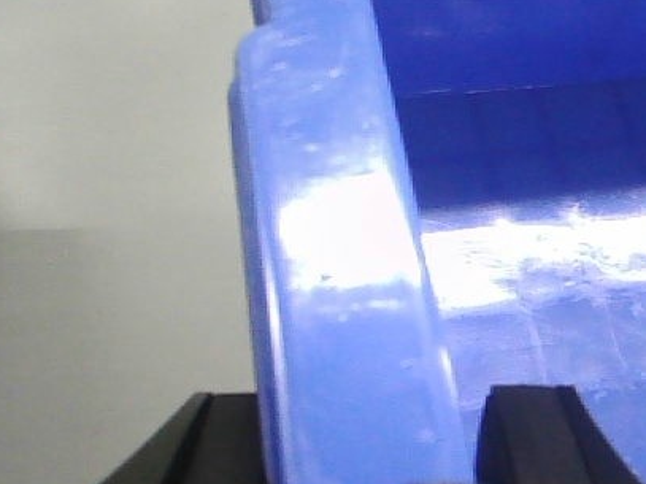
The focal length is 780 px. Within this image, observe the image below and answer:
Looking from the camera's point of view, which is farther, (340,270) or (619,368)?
(619,368)

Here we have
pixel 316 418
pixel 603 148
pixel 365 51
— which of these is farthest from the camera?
pixel 603 148

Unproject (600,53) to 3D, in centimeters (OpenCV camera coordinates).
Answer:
(11.3, -7.7, 31.2)

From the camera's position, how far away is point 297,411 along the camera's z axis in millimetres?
96

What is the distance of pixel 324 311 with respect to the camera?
106 millimetres

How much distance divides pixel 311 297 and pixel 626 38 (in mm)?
251

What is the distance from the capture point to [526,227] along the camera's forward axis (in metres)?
0.294

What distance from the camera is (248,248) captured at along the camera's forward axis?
4.59 inches

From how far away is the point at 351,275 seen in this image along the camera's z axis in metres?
0.110

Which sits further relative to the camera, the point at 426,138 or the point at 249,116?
the point at 426,138

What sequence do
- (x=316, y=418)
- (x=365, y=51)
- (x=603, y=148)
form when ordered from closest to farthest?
(x=316, y=418), (x=365, y=51), (x=603, y=148)

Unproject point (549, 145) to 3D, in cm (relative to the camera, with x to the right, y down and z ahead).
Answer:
(8.6, -3.7, 29.3)

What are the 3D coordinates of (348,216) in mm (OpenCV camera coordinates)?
(4, -4, 116)

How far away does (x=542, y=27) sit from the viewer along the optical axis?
0.292 meters

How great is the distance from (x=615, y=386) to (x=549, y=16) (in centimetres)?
13.8

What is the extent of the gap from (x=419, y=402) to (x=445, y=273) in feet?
0.665

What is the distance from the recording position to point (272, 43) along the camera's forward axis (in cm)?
11.8

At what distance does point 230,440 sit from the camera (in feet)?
0.331

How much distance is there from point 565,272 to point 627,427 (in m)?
0.060

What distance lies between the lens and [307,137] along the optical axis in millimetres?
101

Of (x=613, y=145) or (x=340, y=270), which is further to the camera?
(x=613, y=145)

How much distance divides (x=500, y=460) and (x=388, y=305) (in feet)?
0.082
